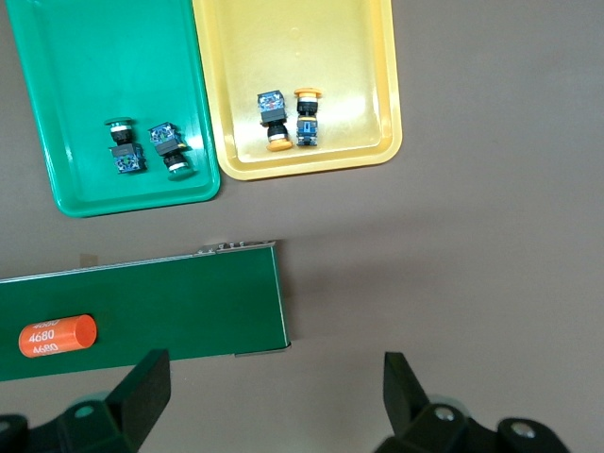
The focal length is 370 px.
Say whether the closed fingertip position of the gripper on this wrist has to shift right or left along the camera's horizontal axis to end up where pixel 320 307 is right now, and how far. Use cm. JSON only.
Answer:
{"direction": "right", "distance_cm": 3.6}

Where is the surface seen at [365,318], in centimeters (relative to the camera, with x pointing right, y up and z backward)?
(9.9, -14.6, -58.7)

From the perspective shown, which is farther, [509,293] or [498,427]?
[509,293]

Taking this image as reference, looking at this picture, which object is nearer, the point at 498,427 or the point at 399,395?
the point at 498,427

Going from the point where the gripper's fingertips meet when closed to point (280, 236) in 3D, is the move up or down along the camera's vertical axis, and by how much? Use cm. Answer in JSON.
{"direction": "up", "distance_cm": 4.7}

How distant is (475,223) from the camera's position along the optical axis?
55.8 centimetres

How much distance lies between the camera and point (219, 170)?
1.816ft

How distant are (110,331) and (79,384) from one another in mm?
180

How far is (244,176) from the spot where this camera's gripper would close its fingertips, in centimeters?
39.7

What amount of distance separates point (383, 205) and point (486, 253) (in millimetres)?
179

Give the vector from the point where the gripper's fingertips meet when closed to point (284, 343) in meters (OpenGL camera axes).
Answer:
(-0.018, -0.106, -0.361)

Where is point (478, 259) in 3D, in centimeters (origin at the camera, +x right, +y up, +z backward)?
(27.2, -4.8, -56.7)

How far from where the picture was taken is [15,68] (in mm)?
535

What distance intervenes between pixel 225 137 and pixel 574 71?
511 mm

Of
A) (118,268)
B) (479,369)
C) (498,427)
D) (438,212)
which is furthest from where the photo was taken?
(479,369)

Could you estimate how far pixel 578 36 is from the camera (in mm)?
513

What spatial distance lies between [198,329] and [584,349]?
2.007 ft

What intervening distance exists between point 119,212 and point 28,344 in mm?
218

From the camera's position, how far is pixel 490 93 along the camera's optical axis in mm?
528

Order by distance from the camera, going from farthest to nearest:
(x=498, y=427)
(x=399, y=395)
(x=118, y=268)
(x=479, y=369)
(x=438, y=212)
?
(x=479, y=369) → (x=438, y=212) → (x=118, y=268) → (x=399, y=395) → (x=498, y=427)

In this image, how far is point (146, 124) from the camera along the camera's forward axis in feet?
1.787

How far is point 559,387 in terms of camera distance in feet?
1.964

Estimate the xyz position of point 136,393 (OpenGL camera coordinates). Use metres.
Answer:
(-0.056, -0.055, -0.120)

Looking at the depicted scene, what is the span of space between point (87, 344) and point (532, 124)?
715 millimetres

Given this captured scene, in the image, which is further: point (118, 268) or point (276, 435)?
point (276, 435)

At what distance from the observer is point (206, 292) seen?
513 mm

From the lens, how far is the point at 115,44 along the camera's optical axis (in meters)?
0.527
